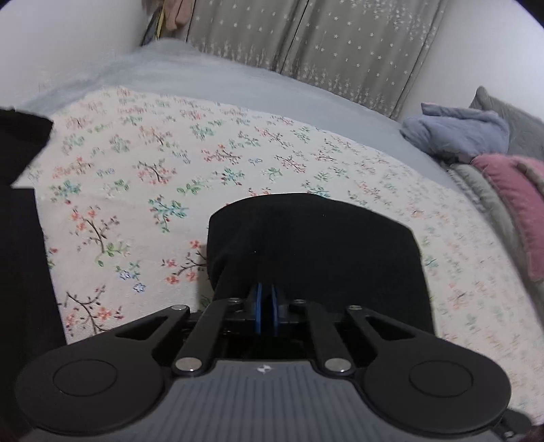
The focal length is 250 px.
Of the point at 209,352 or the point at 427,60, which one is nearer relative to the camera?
the point at 209,352

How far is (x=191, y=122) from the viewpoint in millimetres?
435

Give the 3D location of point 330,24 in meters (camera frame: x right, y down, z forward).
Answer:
(0.543, -1.720, 1.540)

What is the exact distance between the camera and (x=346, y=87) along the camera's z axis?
192.8 centimetres

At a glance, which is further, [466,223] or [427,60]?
[427,60]

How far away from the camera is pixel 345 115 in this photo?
89.5 centimetres

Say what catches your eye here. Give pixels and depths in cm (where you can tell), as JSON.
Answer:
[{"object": "grey sheet", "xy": [211, 78], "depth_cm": 73.7}, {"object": "blue-grey garment", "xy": [459, 133], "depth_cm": 78.8}, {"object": "pants", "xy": [316, 252]}]

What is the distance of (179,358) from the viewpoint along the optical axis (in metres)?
0.060

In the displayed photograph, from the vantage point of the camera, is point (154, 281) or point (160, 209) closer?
point (154, 281)

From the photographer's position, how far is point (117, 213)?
0.241m

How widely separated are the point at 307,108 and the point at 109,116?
2.036ft

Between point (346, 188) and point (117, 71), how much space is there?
82.7 cm

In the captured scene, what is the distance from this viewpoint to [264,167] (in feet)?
1.276

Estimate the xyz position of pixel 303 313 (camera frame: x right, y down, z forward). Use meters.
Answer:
(0.015, 0.035, 0.099)

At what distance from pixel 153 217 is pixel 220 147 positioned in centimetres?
19.3

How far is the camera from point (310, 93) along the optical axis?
1011 millimetres

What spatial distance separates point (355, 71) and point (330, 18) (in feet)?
1.800

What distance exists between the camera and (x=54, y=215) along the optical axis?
0.204m
